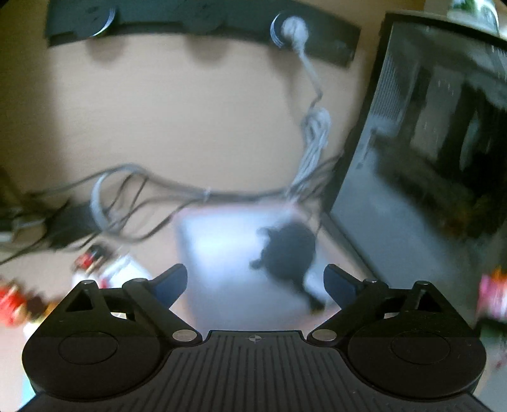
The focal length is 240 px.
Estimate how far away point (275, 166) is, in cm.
42.9
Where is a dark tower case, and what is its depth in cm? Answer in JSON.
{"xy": [412, 165], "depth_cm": 27.4}
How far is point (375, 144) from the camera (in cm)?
32.9
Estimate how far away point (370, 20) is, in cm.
28.8
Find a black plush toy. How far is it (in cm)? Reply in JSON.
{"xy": [290, 254], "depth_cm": 29.5}
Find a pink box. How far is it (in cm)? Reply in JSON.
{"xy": [221, 247], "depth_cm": 35.3}
